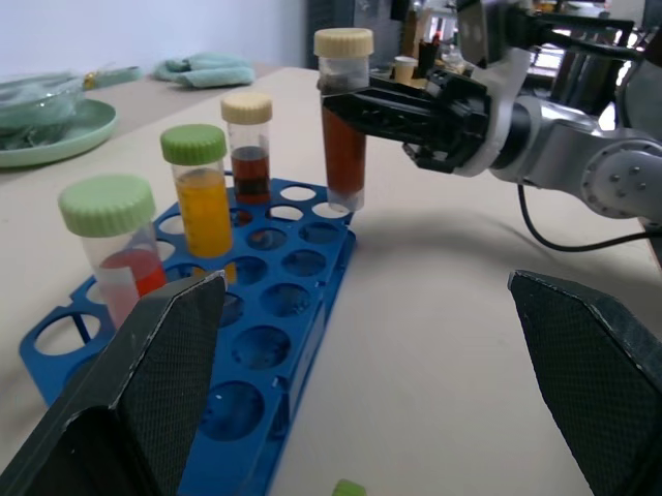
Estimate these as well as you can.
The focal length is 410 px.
Q: How far is the spot at pixel 333,389 away from the spot at pixel 644,140 in inches?
A: roughly 10.1 in
Q: Let me know the depth of the spot at pixel 333,389. [inches]
A: roughly 8.9 in
Q: Could you estimate how far the spot at pixel 94,142 is from the camera in inches?
A: roughly 18.8 in
